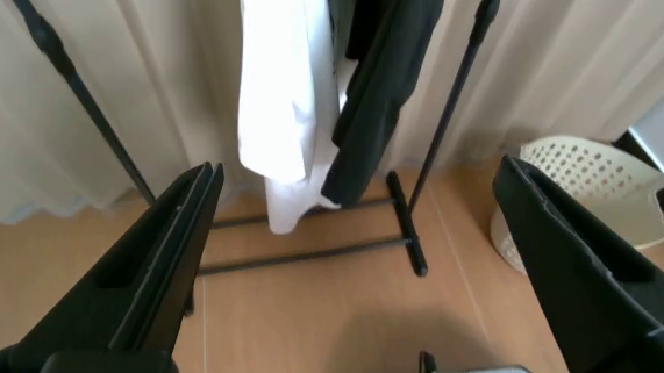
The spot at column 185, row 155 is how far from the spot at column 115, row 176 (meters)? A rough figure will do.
0.29 m.

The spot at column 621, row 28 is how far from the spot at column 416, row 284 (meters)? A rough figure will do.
0.91 m.

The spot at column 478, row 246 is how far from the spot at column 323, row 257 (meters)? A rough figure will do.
0.53 m.

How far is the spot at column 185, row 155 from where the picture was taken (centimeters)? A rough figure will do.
116 cm.

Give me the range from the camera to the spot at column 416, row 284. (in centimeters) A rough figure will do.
123 cm.

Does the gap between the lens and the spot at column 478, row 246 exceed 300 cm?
No.

